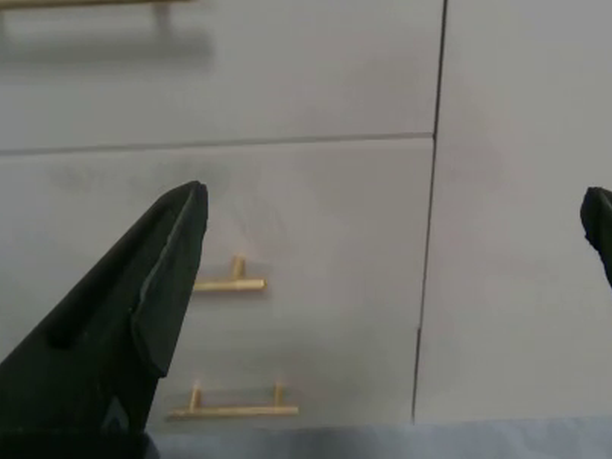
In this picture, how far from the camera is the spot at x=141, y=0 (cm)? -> approx. 27.9cm
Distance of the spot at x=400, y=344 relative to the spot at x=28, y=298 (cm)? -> approx. 40.3cm
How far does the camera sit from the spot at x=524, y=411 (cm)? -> approx. 74.8cm
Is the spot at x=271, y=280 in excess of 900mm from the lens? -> no
